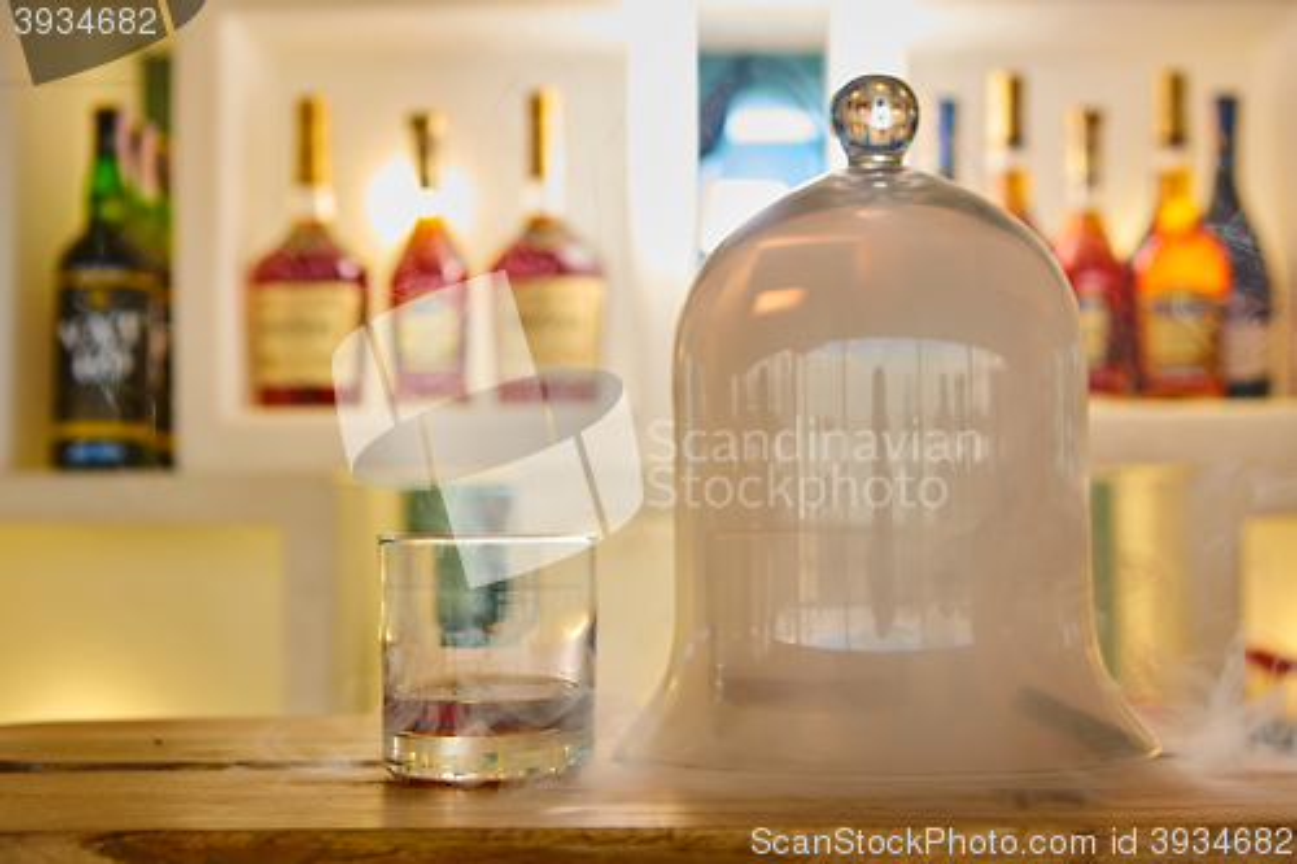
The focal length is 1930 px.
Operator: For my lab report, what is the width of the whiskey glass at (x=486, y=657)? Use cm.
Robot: Roughly 8.0 centimeters.
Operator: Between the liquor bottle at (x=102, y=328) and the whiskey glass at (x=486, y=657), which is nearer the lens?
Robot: The whiskey glass.
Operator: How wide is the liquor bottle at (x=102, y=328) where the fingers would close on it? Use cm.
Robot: Roughly 7.9 centimeters.
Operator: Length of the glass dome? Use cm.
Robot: Roughly 25.9 centimeters.
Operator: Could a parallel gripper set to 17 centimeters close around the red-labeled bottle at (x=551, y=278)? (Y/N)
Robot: Y.
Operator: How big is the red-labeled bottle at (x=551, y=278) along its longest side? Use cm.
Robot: Roughly 25.3 centimeters.
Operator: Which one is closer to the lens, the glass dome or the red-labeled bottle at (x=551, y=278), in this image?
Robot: The glass dome.
